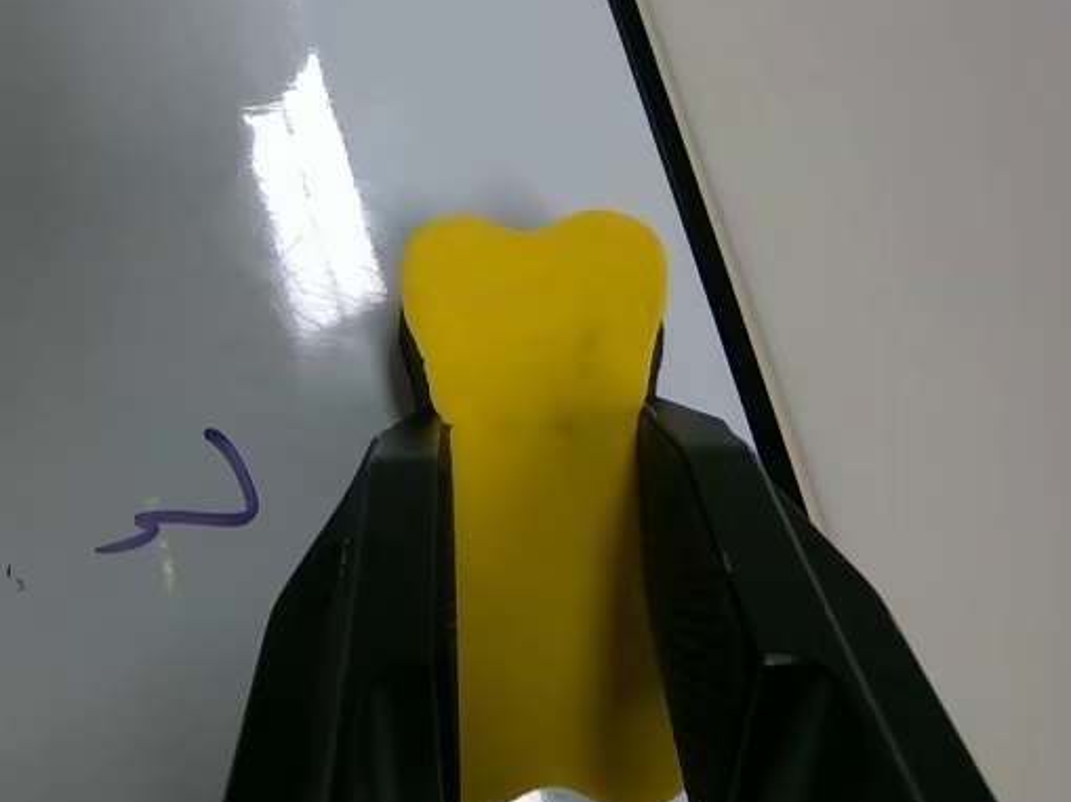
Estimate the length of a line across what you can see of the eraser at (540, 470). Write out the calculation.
Actual span: about 6.4 cm
Opposite edges: (534, 230), (548, 785)
Apparent span = sqrt((548 - 534)^2 + (785 - 230)^2) = 555 px
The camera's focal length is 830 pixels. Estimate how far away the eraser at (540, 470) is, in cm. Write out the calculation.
Distance from the camera = focal length * actual span / apparent span = 830 * 6.4 / 555 = 9.6 cm
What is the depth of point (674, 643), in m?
0.08
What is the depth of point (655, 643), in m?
0.09
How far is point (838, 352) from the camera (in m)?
0.12
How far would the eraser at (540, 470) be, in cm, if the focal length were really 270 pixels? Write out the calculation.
Distance from the camera = focal length * actual span / apparent span = 270 * 6.4 / 555 = 3.1 cm
